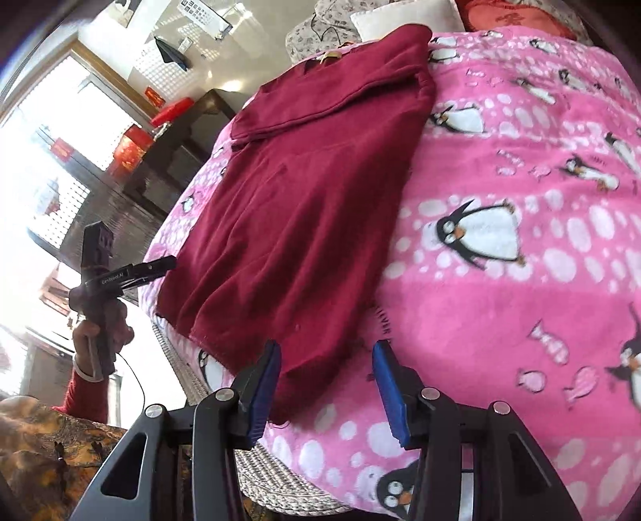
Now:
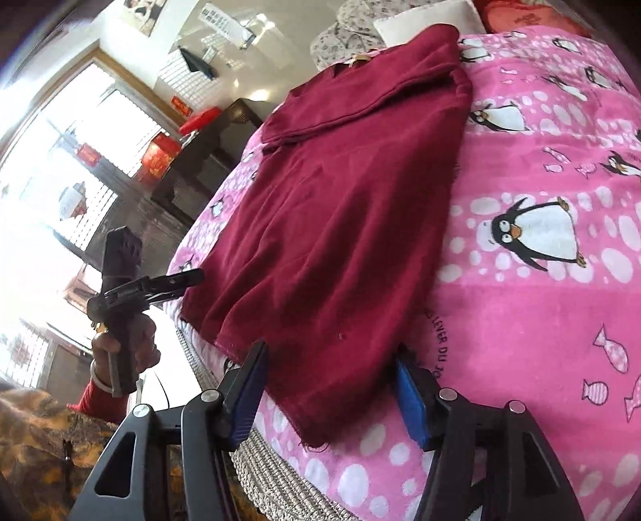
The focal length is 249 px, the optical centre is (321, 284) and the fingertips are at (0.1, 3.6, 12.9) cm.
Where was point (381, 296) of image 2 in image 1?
[332, 292]
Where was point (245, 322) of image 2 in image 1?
[215, 316]
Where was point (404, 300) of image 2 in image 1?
[353, 296]
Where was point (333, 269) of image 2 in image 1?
[291, 267]
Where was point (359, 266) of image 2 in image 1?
[314, 264]
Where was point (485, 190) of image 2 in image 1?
[435, 193]
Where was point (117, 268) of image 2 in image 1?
[94, 260]
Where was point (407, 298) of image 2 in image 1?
[356, 294]
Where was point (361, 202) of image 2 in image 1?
[318, 203]
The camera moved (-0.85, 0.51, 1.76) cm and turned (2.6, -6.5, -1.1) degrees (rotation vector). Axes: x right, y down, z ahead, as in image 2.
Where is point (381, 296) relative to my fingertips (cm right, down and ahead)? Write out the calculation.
Match in image 1: (332, 292)
Lens distortion: small
Corrected for the turn = (332, 292) rotated by (-2.6, 6.5, 1.1) degrees = (360, 304)
Disparity in x = 360 − 381 = -21 px
Pixels from centre = 360 − 321 = 39 px
Depth = (focal length × move right − pixels from centre × move ahead) / disparity = (249 × (-0.85) − 39 × 1.76) / (-21) = (-211.65 − 68.64) / (-21) = -280.29 / (-21) = 13.3 cm
Right of the camera = (x − centre x) × depth / focal length = (381 − 321) × 13.3 / 249 = 3.2 cm
Down from the camera = (y − centre y) × depth / focal length = (296 − 284) × 13.3 / 249 = 0.6 cm
From the fingertips = (right, down, depth) − fingertips = (3.2, 0.6, 13.3) − (0.1, 3.6, 12.9) = (3.1, -3.0, 0.4) cm
Between the fingers? no
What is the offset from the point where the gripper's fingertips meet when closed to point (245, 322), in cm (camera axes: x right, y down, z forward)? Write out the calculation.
Match in image 1: (215, 316)
Lens distortion: small
Corrected for the turn = (215, 316) rotated by (-2.6, 6.5, 1.1) degrees = (246, 324)
Disparity in y = 324 − 322 = 2 px, too small to triangulate
Estimated depth ≈ 16.3 cm
Right of the camera ≈ -5.1 cm
Down from the camera ≈ 2.6 cm
From the fingertips = (right, down, depth) − fingertips = (-5.1, 2.6, 16.3) − (0.1, 3.6, 12.9) = (-5.2, -1.0, 3.4) cm
Between the fingers? no
